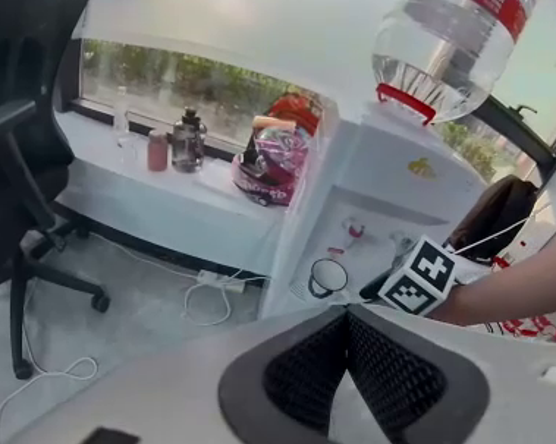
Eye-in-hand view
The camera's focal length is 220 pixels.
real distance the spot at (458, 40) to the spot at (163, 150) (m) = 0.898
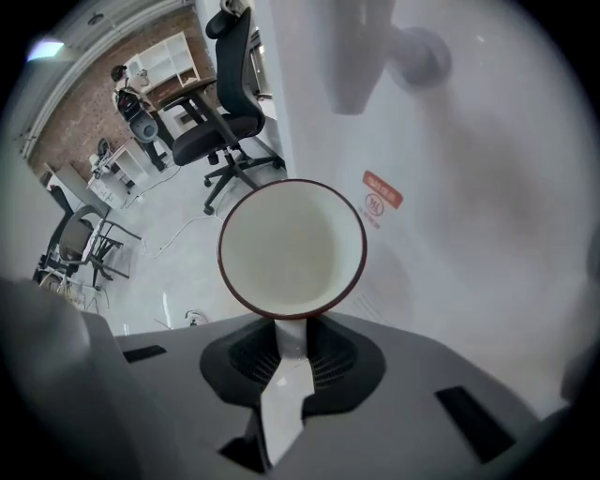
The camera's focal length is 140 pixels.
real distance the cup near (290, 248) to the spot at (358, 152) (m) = 0.084
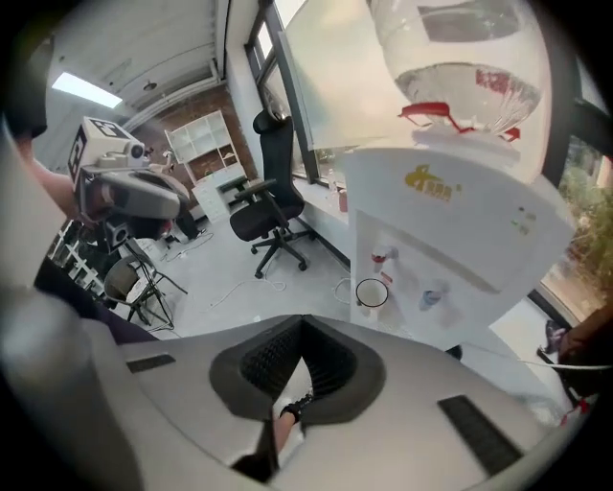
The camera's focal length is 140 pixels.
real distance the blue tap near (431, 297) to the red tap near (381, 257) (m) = 0.104
